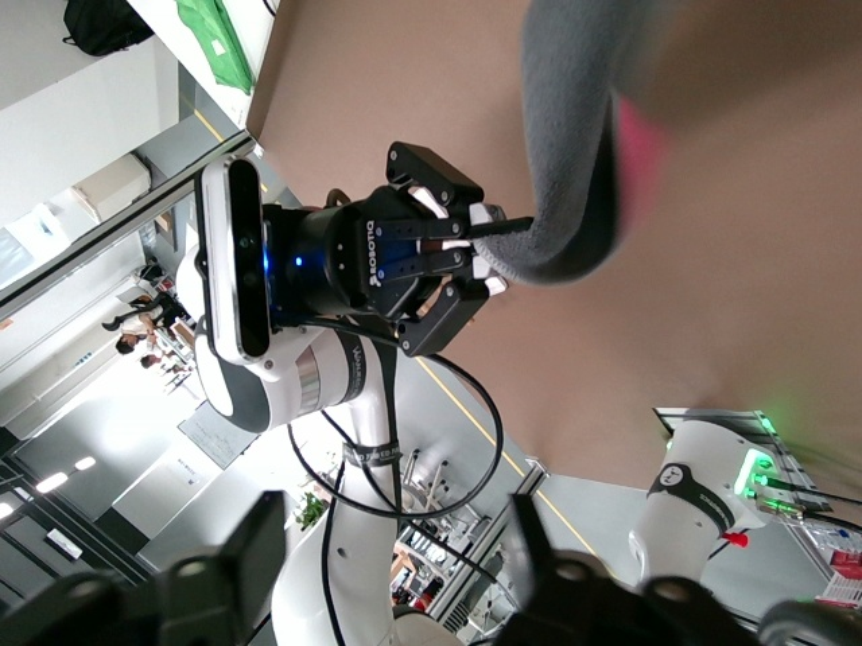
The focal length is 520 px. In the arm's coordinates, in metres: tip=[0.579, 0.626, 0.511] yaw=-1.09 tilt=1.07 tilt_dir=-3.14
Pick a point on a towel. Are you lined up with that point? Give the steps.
Towel: at (571, 148)
Where the gripper would land if it went straight down: above the picture
Error right in the picture ~ -0.044 m
Error up in the picture ~ 0.008 m (as if seen from straight overhead; perspective puts the point's pixel below the landing spot)
Picture right, in the arm's axes = (cos(yaw), sin(yaw)) = (cos(-1.09), sin(-1.09)) = (0.462, -0.887)
Picture up, in the arm's axes = (-sin(yaw), cos(yaw)) = (0.887, 0.462)
Move = error right * picture right + error up * picture up = -0.044 * (0.462, -0.887) + 0.008 * (0.887, 0.462) = (-0.013, 0.043) m
Goal = tip + move = (0.579, 0.626) + (-0.013, 0.043) = (0.566, 0.669) m
Distance to move = sqrt((-0.013)**2 + 0.043**2) = 0.045 m
Lined up (within 0.02 m)? 0.045 >= 0.02, so no
